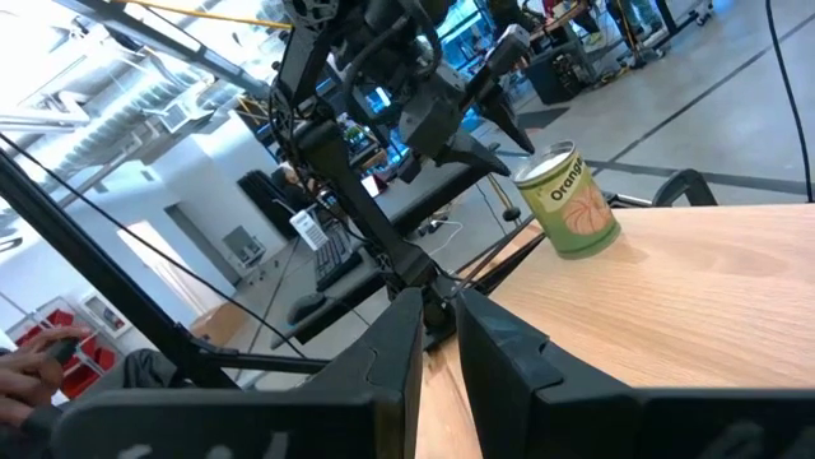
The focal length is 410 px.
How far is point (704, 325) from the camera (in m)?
0.265
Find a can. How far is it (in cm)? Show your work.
Location: (553, 179)
Opposite edges: (537, 220), (596, 186)
Span in the image = √((596 - 537)² + (220 - 186)²) = 68 px
Actual span ≈ 6.6 cm
Distance = focal length × actual span / span in the image = 410 × 6.6 / 68 = 39.8 cm
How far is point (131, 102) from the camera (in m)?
4.071
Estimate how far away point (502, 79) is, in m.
0.403
